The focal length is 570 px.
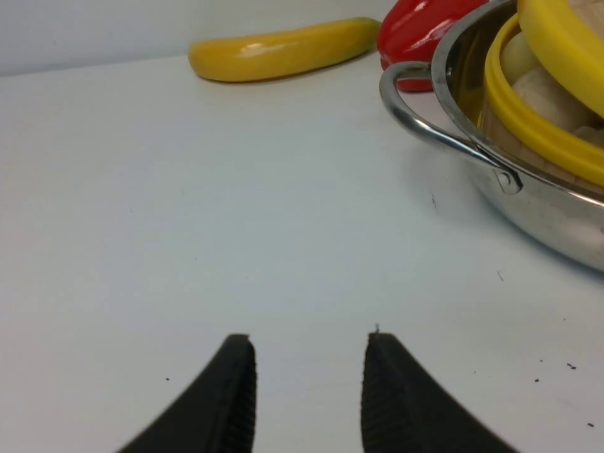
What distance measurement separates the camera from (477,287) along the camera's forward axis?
30.0 cm

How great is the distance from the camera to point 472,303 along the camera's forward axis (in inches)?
11.51

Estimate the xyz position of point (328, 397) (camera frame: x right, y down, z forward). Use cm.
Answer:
(1.2, 7.8, 25.8)

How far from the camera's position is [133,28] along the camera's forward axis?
53.3cm

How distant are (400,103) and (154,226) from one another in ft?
0.563

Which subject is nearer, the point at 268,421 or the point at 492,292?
the point at 268,421

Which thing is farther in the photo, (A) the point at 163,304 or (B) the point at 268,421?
(A) the point at 163,304

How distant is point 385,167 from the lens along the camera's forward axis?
386 mm

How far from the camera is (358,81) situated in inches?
18.91

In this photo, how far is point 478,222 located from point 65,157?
0.988ft

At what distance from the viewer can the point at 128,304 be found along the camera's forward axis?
1.022 ft

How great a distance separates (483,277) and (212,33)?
0.365 m

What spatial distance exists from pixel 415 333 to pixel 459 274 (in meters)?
0.048

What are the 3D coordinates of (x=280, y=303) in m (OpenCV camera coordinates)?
(-0.012, 0.041, 0.303)

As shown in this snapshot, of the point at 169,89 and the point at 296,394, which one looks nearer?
the point at 296,394

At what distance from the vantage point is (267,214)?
0.359m

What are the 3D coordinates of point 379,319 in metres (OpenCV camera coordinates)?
(0.039, 0.048, 0.289)

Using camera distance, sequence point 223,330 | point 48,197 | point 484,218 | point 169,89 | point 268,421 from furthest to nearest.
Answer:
point 169,89, point 48,197, point 484,218, point 223,330, point 268,421

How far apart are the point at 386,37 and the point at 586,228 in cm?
23.7

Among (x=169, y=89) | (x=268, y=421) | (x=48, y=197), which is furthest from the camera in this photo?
(x=169, y=89)

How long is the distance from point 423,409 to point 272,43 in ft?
1.389

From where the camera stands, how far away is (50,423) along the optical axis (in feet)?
0.850

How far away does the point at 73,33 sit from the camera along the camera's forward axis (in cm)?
53.1
